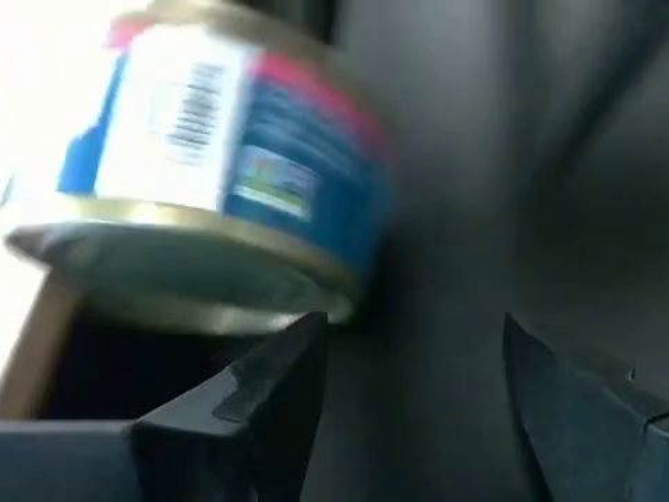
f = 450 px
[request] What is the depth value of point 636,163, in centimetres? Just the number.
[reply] 12.4
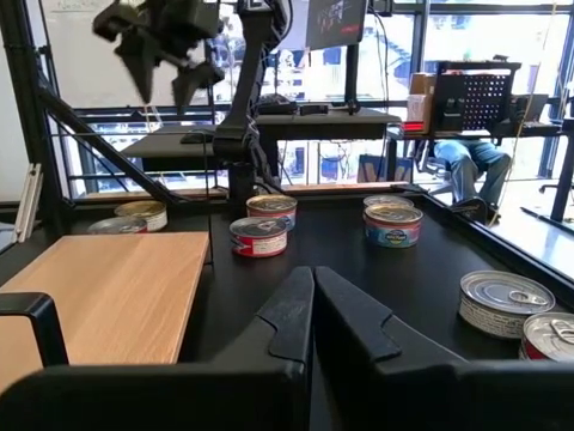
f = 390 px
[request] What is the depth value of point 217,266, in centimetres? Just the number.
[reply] 53.2
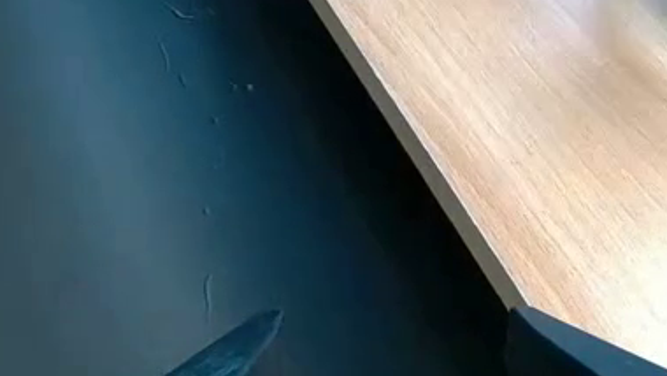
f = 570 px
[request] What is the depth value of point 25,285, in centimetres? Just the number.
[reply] 19.3
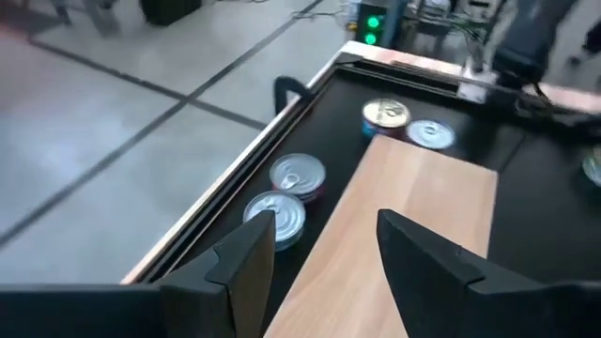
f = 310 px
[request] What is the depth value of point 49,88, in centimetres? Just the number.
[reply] 236.2
